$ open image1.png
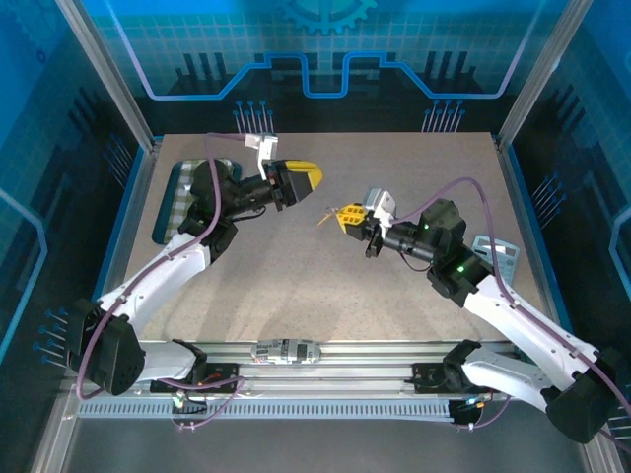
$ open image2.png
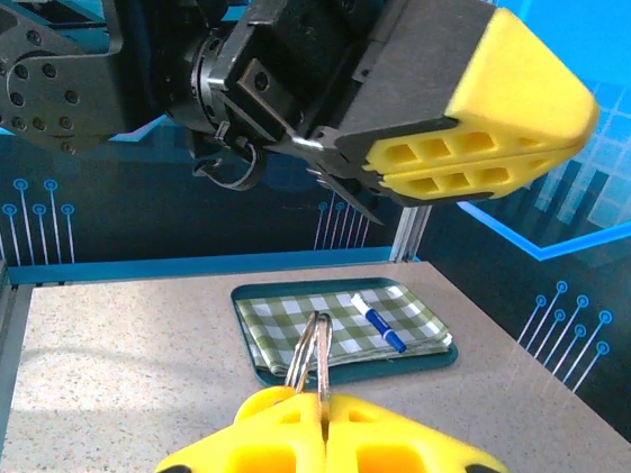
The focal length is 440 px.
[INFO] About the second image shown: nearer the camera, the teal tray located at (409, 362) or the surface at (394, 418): surface at (394, 418)
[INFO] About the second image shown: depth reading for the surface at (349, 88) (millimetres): 153
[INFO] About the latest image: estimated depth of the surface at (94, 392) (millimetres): 482
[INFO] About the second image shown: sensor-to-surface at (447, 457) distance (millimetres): 64
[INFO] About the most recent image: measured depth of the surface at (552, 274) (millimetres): 663
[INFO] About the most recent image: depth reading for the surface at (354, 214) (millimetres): 891
